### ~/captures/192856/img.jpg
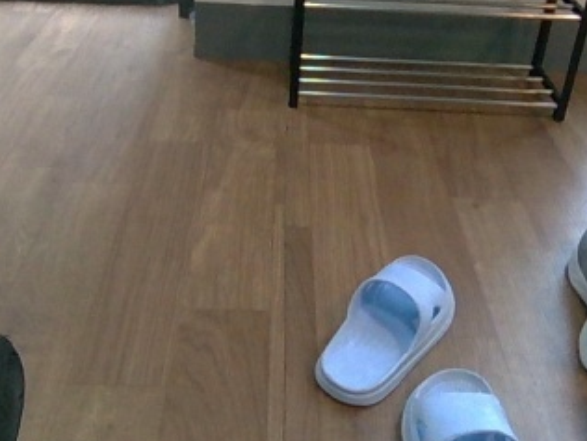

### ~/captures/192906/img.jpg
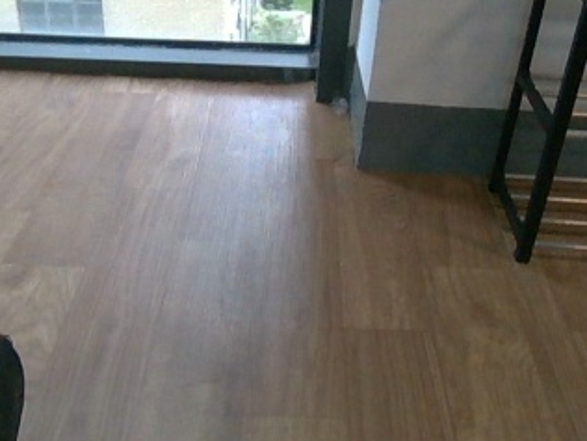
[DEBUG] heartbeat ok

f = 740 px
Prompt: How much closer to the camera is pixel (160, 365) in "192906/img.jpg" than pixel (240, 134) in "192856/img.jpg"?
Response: 44.4 centimetres

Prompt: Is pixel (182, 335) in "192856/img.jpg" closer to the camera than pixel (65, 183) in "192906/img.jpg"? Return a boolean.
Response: true

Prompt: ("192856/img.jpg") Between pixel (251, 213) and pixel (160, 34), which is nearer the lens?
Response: pixel (251, 213)

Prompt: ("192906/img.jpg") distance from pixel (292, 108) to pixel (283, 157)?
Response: 17.7 centimetres

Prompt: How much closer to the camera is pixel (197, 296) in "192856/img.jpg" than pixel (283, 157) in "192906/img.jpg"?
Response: 30.6 centimetres

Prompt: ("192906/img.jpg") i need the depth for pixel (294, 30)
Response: 157.6 centimetres

